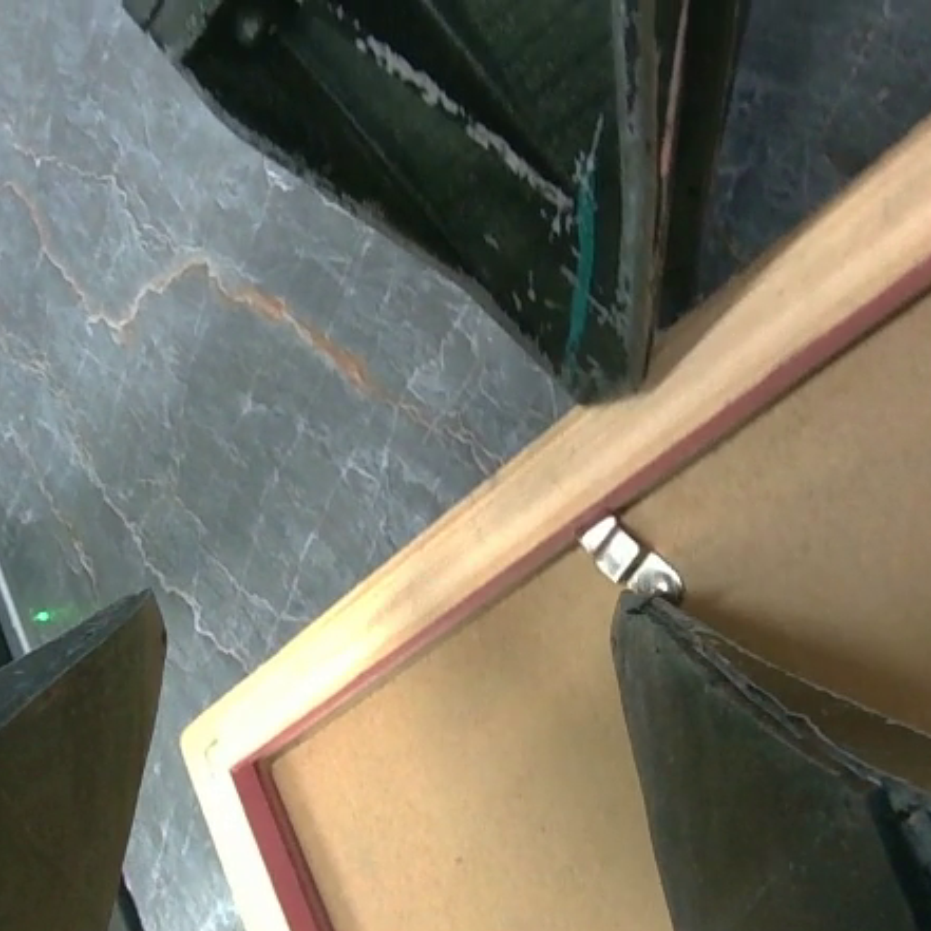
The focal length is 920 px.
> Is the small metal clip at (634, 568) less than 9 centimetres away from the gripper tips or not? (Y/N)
Y
